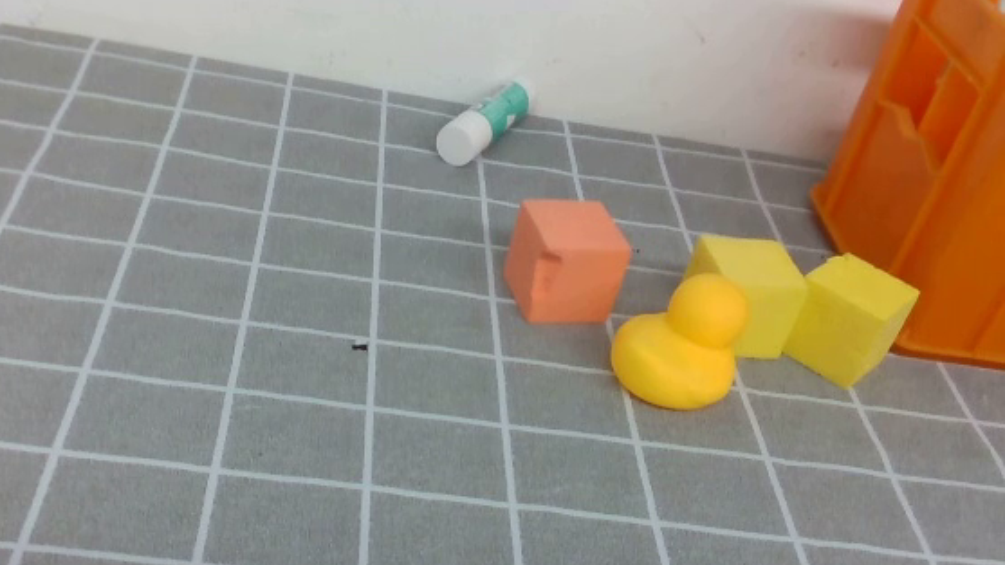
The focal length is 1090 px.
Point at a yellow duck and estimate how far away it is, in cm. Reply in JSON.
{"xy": [673, 360], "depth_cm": 42.0}
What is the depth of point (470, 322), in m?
0.448
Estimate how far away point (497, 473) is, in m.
0.383
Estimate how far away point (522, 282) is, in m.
0.456
